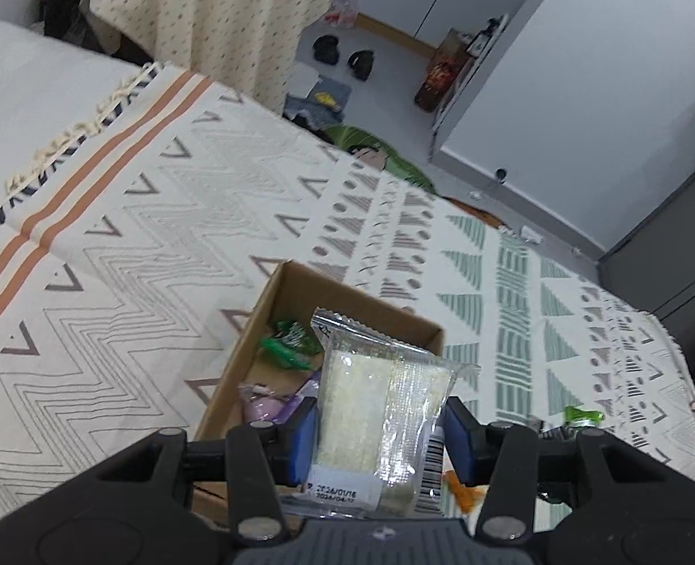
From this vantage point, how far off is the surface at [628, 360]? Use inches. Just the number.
23.2
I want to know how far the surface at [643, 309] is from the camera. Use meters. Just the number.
1.304
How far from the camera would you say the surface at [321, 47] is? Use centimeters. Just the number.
176.9
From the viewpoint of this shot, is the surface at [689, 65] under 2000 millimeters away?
Yes
